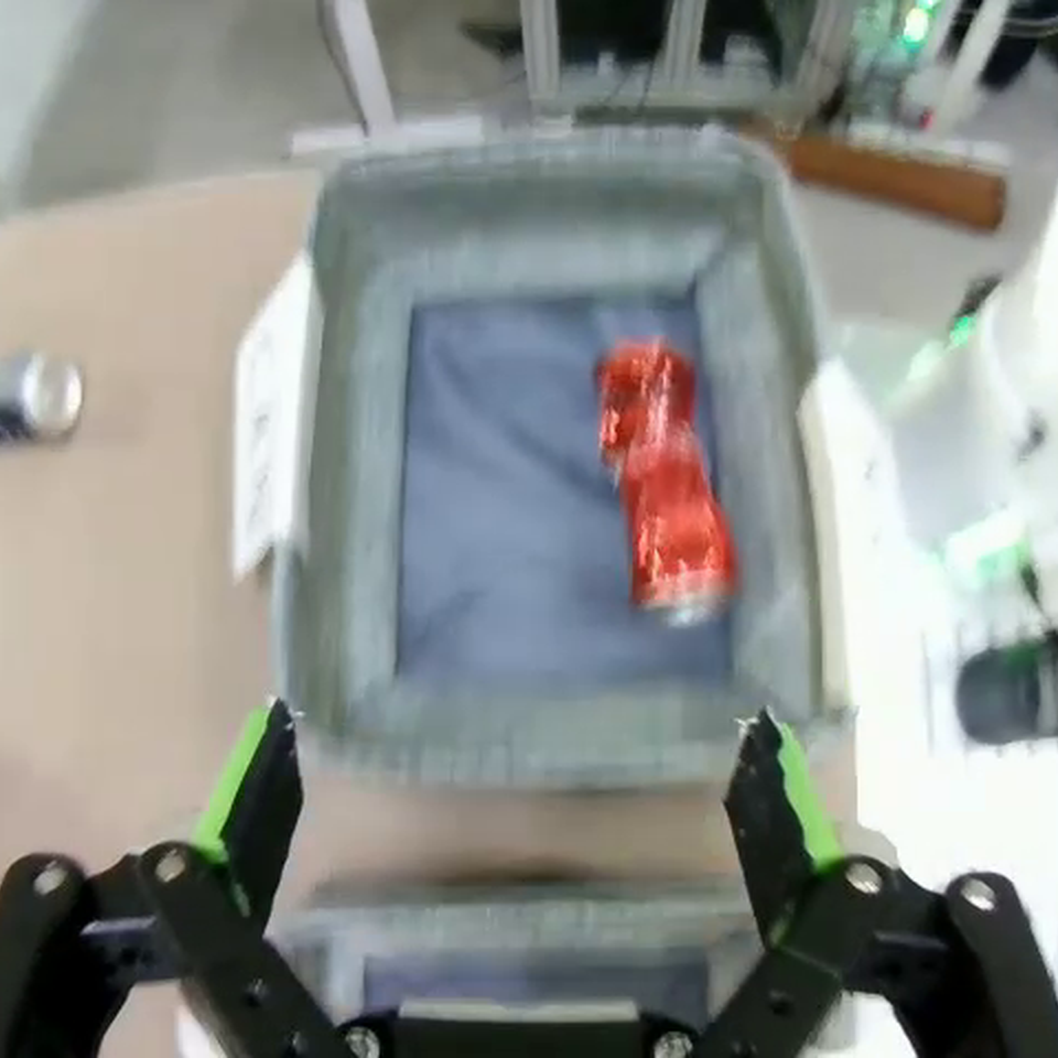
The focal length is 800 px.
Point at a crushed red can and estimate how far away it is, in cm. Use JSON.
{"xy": [679, 530], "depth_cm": 33.8}
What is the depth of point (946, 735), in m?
0.470
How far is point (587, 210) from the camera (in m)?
0.385
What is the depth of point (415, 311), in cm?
43.3
